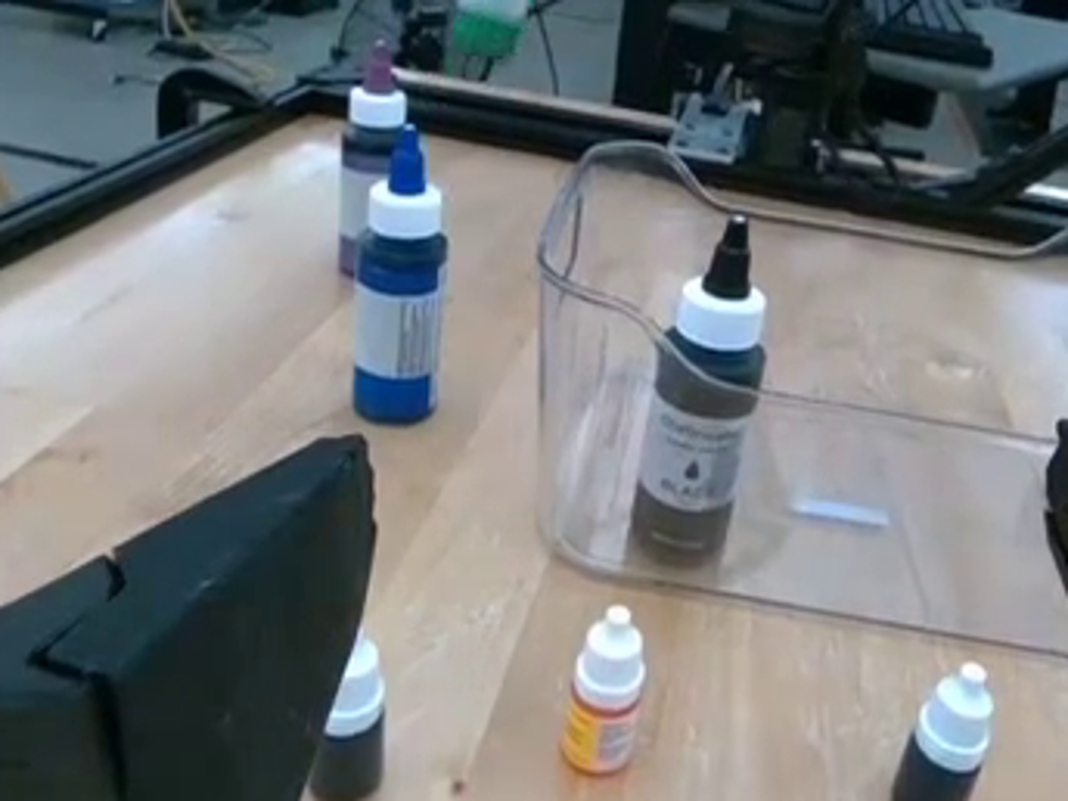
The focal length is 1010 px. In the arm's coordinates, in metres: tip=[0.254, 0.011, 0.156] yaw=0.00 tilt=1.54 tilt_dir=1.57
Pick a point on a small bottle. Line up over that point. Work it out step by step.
Small bottle: at (696, 426)
Going straight down, the gripper lands: below the picture
Error right in the picture ≈ 0.031 m
Error up in the picture ≈ 0.184 m
Picture right, in the arm's axes = (cos(yaw), sin(yaw)) = (cos(0.00), sin(0.00)) = (1.000, 0.000)
Picture up, in the arm's axes = (-sin(yaw), cos(yaw)) = (0.000, 1.000)
Move = error right × picture right + error up × picture up = 0.031 × (1.000, 0.000) + 0.184 × (0.000, 1.000) = (0.031, 0.184) m
Goal = tip + move = (0.254, 0.011) + (0.031, 0.184) = (0.285, 0.195) m
Distance to move = √(0.031² + 0.184²) = 0.187 m
Lined up already (within 0.02 m)? 0.187 ≥ 0.02, so no
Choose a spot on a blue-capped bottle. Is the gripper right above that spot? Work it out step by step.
Blue-capped bottle: at (405, 249)
Going straight down, the gripper lands: below the picture
Error right in the picture ≈ -0.076 m
Error up in the picture ≈ 0.252 m
Picture right, in the arm's axes = (cos(yaw), sin(yaw)) = (cos(0.00), sin(0.00)) = (1.000, 0.000)
Picture up, in the arm's axes = (-sin(yaw), cos(yaw)) = (0.000, 1.000)
Move = error right × picture right + error up × picture up = -0.076 × (1.000, 0.000) + 0.252 × (0.000, 1.000) = (-0.076, 0.252) m
Goal = tip + move = (0.254, 0.011) + (-0.076, 0.252) = (0.178, 0.263) m
Distance to move = √((-0.076)² + 0.252²) = 0.263 m
Lined up (within 0.02 m)? 0.263 ≥ 0.02, so no
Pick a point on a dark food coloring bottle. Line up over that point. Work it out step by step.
Dark food coloring bottle: at (951, 734)
Going straight down, the gripper lands: below the picture
Error right in the picture ≈ 0.096 m
Error up in the picture ≈ 0.098 m
Picture right, in the arm's axes = (cos(yaw), sin(yaw)) = (cos(0.00), sin(0.00)) = (1.000, 0.000)
Picture up, in the arm's axes = (-sin(yaw), cos(yaw)) = (0.000, 1.000)
Move = error right × picture right + error up × picture up = 0.096 × (1.000, 0.000) + 0.098 × (0.000, 1.000) = (0.096, 0.098) m
Goal = tip + move = (0.254, 0.011) + (0.096, 0.098) = (0.350, 0.109) m
Distance to move = √(0.096² + 0.098²) = 0.137 m
Lined up already (within 0.02 m)? 0.137 ≥ 0.02, so no
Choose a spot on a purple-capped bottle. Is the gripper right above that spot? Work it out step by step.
Purple-capped bottle: at (377, 107)
Going straight down, the gripper lands: below the picture
Error right in the picture ≈ -0.116 m
Error up in the picture ≈ 0.379 m
Picture right, in the arm's axes = (cos(yaw), sin(yaw)) = (cos(0.00), sin(0.00)) = (1.000, 0.000)
Picture up, in the arm's axes = (-sin(yaw), cos(yaw)) = (0.000, 1.000)
Move = error right × picture right + error up × picture up = -0.116 × (1.000, 0.000) + 0.379 × (0.000, 1.000) = (-0.116, 0.379) m
Goal = tip + move = (0.254, 0.011) + (-0.116, 0.379) = (0.138, 0.390) m
Distance to move = √((-0.116)² + 0.379²) = 0.396 m
Lined up (within 0.02 m)? 0.396 ≥ 0.02, so no
